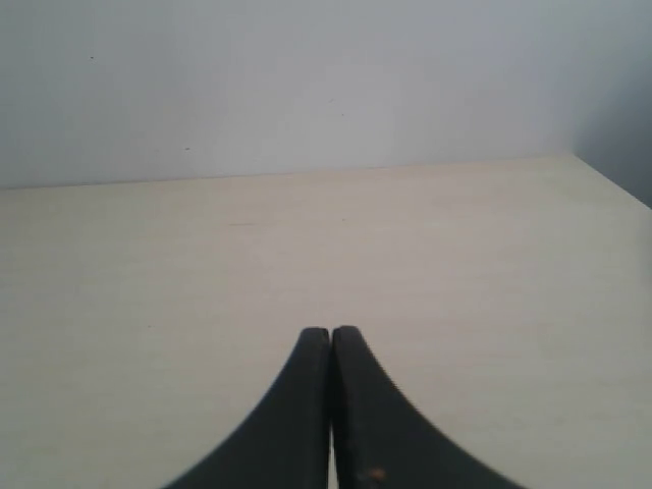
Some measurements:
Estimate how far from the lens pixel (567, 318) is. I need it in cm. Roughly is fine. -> 43 cm
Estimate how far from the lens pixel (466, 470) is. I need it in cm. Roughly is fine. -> 6 cm
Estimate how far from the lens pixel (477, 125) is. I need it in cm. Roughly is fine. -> 70 cm
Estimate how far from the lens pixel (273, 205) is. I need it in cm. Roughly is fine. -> 61 cm
